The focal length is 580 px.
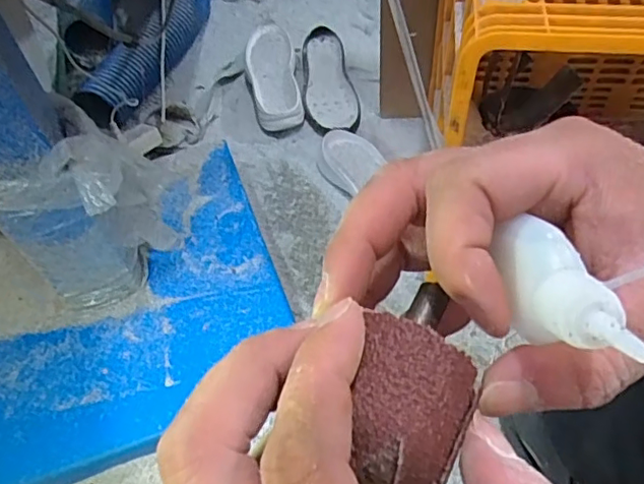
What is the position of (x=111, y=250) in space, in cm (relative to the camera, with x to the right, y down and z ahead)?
(-28.4, 1.2, 78.4)

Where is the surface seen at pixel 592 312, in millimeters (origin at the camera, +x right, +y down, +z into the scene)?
(59, 15, 127)

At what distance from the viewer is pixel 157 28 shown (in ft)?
3.84

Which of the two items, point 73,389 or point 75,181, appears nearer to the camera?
point 75,181

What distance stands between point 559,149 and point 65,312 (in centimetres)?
83.0

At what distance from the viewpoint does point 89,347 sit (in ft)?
2.71

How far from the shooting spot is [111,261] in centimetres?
79.6

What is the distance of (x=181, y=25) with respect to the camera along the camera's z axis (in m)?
1.22

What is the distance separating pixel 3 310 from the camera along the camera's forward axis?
0.86 m

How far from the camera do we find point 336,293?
0.16 metres

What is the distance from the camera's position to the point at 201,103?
1.16 metres

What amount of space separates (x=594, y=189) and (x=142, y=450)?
0.73m

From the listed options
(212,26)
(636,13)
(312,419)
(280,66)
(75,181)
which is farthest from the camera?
(212,26)

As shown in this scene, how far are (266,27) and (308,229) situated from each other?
48.7 centimetres

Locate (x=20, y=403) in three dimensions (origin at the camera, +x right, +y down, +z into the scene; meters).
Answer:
(-0.403, 0.216, 0.778)

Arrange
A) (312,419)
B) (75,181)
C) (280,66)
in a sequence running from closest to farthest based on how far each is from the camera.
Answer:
(312,419)
(75,181)
(280,66)

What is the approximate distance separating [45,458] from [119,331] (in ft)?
0.61

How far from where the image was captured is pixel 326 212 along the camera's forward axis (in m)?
1.01

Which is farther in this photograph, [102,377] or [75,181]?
[102,377]

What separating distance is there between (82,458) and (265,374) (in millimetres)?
724

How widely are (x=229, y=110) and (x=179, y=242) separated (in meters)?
0.38

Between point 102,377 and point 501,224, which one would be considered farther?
point 102,377

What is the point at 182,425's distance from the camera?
0.13m
